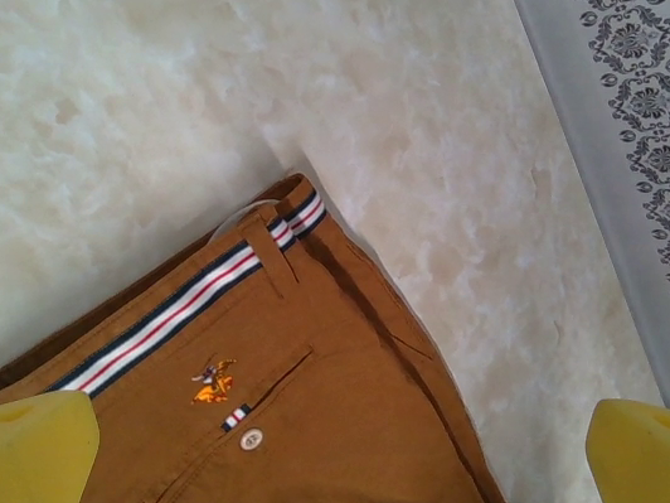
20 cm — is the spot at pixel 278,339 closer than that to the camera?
No.
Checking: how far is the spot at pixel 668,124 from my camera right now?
About 43.7 cm.
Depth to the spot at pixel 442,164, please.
About 40.8 cm.
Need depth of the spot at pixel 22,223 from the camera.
About 26.0 cm.
